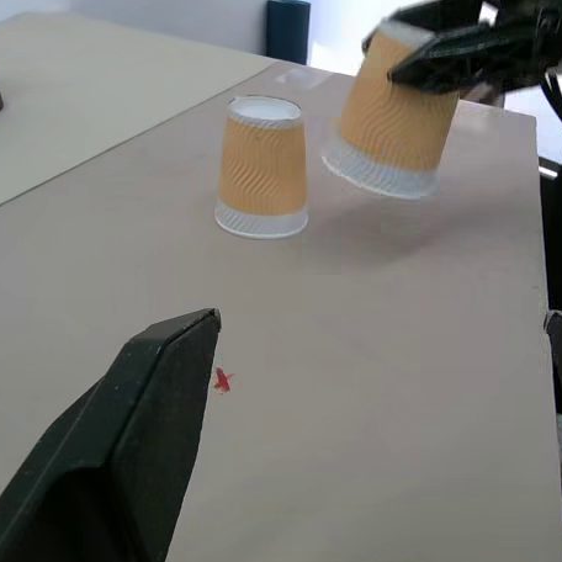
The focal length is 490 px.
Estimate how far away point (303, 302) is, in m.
0.31
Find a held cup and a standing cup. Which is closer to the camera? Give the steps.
Held cup: at (397, 122), depth ≈ 30.4 cm
Standing cup: at (263, 165), depth ≈ 33.5 cm
Depths: 30.4 < 33.5
Closer: held cup
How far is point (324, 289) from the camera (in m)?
0.32
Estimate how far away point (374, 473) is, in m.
0.22
